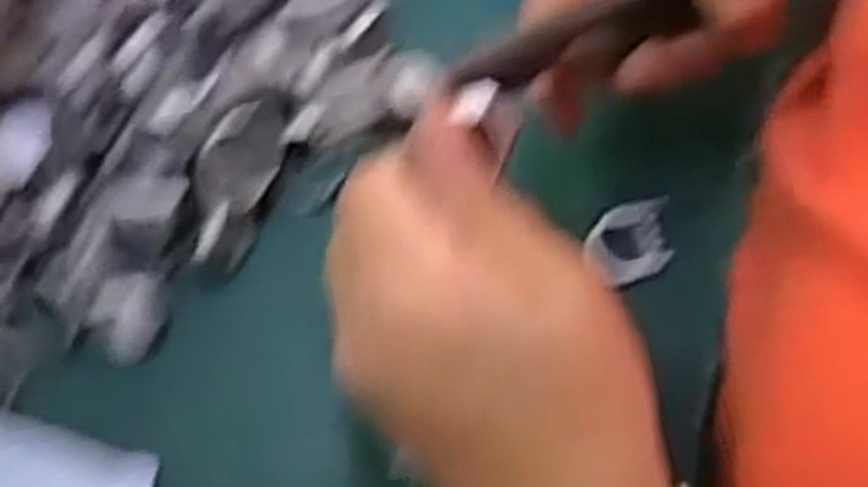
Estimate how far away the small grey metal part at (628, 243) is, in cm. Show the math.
Opposite edges: (628, 201), (628, 288)
Actual size ≈ 2.9 cm
Size in the image = 288 - 201 = 87 px
Focal length ≈ 1180 px
Distance from the camera = focal length × actual size / size in the image = 1180 × 2.9 / 87 = 39.3 cm
